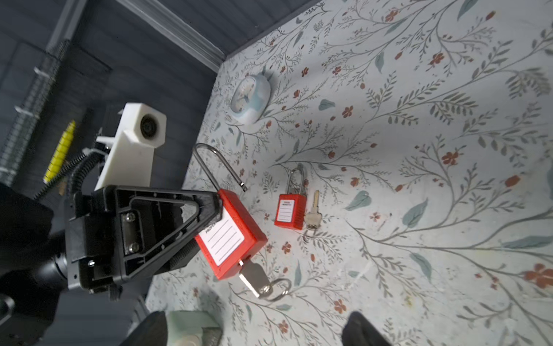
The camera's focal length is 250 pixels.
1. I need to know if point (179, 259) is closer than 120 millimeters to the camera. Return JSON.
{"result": false}
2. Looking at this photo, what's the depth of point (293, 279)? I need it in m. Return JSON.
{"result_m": 0.329}
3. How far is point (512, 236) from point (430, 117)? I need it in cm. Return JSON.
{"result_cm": 12.6}
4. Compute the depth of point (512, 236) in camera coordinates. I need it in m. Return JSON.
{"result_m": 0.204}
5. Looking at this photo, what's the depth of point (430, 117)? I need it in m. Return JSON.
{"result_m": 0.278}
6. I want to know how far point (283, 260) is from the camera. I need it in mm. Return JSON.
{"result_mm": 351}
